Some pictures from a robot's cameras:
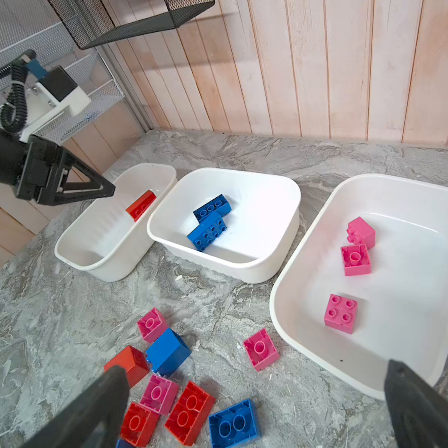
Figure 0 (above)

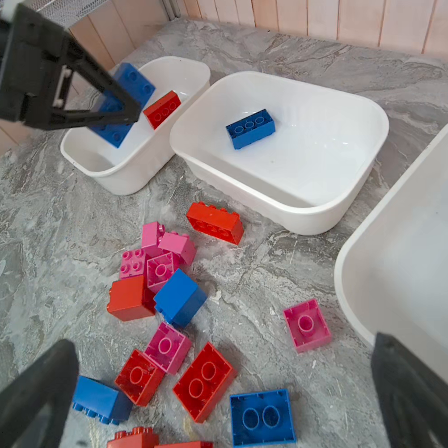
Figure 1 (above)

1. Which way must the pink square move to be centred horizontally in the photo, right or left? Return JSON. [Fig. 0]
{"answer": "left"}
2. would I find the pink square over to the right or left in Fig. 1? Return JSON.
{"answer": "right"}
